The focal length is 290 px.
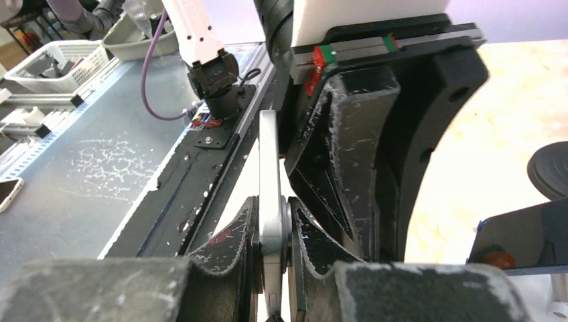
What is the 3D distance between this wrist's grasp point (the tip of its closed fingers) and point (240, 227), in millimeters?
51

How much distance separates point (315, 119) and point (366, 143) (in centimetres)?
2.2

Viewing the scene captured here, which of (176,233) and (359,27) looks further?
(176,233)

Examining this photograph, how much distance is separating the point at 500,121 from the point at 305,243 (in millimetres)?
514

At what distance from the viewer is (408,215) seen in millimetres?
142

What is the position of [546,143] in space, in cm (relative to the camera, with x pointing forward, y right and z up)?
(41.4, 37.9, 2.8)

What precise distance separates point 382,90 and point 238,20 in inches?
31.12

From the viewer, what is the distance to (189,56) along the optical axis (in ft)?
1.562

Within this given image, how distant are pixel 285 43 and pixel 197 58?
0.387m

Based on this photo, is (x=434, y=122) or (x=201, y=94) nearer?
(x=434, y=122)

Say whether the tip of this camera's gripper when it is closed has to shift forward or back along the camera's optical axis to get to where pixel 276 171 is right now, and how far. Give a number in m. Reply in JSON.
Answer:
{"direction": "back", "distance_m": 0.043}

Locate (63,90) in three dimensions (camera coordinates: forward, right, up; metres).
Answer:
(1.045, -0.804, 0.263)

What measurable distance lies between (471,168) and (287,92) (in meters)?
0.402

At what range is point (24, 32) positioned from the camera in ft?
8.316

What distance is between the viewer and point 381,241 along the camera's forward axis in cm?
15.0

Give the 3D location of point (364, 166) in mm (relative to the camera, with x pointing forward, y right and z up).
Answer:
(118, 33, -1)

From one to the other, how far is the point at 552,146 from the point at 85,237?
71.6cm

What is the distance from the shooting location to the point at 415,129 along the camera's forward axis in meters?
0.113

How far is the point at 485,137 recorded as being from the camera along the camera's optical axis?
1.459ft

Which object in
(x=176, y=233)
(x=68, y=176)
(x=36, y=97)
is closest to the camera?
(x=176, y=233)

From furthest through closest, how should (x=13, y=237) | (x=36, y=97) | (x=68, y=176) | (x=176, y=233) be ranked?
(x=36, y=97) → (x=68, y=176) → (x=13, y=237) → (x=176, y=233)

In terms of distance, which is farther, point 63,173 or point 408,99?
point 63,173

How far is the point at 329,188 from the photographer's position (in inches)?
6.04

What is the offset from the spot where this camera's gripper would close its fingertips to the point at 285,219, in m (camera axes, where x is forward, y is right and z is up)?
(-0.043, 0.004, 0.000)

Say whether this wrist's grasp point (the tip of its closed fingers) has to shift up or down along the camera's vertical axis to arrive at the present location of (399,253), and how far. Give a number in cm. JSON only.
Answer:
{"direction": "down", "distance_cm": 2.6}

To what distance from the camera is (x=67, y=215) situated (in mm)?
512

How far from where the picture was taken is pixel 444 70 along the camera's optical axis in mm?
98
